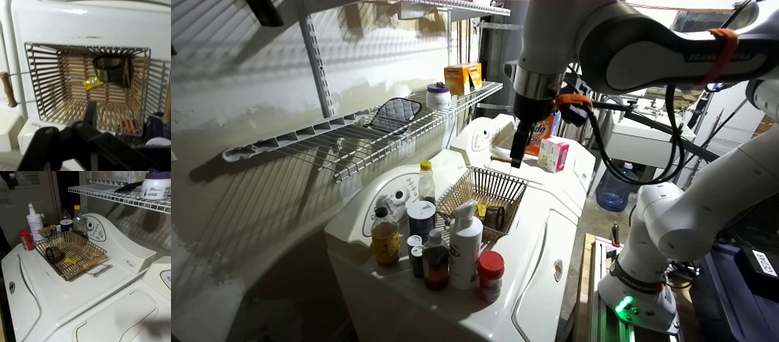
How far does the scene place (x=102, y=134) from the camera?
0.319 ft

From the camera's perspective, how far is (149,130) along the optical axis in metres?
0.462

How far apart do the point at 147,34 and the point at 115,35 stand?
9.4 cm

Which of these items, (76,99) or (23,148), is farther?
(23,148)

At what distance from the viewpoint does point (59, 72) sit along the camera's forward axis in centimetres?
61.9

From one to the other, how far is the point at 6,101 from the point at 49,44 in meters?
0.374

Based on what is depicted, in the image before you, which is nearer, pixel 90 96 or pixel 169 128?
pixel 169 128

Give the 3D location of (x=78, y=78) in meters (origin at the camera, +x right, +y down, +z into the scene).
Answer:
(-0.021, -0.025, 0.603)

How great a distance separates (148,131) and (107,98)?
6.92 inches

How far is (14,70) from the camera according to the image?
717 mm

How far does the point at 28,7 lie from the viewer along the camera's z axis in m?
0.587

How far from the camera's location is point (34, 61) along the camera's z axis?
1.785ft

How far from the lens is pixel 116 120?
525 mm

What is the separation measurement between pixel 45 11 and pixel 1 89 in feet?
1.171

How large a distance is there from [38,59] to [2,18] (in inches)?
8.03

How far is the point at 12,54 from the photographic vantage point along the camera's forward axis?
26.97 inches

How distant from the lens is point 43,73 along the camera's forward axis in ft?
1.926

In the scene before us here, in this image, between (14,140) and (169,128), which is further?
(14,140)

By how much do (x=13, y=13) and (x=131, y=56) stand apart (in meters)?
0.413

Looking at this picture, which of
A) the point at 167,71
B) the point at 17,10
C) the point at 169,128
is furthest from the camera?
the point at 17,10

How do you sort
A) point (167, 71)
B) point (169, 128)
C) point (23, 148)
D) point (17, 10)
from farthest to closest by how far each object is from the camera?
point (23, 148)
point (17, 10)
point (167, 71)
point (169, 128)

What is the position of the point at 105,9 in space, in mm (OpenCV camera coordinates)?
(58, -222, 506)

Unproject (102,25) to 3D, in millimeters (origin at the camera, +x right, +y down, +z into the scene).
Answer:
(52, -180, 523)
